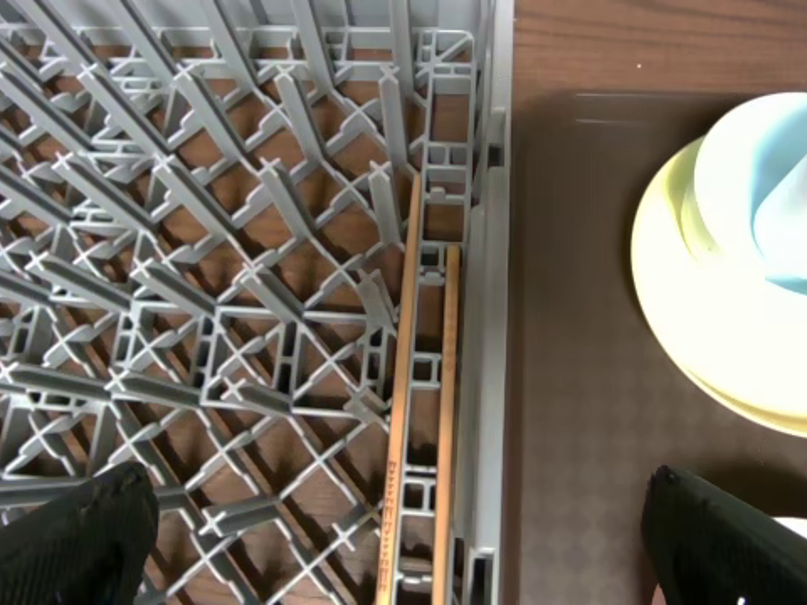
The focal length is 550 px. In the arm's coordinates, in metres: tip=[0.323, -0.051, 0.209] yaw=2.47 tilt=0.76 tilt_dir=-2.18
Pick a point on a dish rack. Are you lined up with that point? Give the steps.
Dish rack: at (137, 165)
Going straight down, the gripper lands at: (410, 482)
Offset right in the image ≈ -0.181 m
Offset up in the image ≈ 0.197 m
Image right, in the arm's axes = (cos(yaw), sin(yaw)) = (cos(2.47), sin(2.47)) = (-0.783, 0.622)
Image up, in the arm's axes = (-sin(yaw), cos(yaw)) = (-0.622, -0.783)
Move = offset right * image right + offset up * image up = -0.181 * (-0.783, 0.622) + 0.197 * (-0.622, -0.783) = (0.019, -0.267) m
New position = tip + move = (0.323, -0.051) + (0.019, -0.267) = (0.342, -0.318) m
Distance to move = sqrt(0.019^2 + (-0.267)^2) = 0.268 m
Lined up (within 0.02 m)? 0.268 >= 0.02, so no
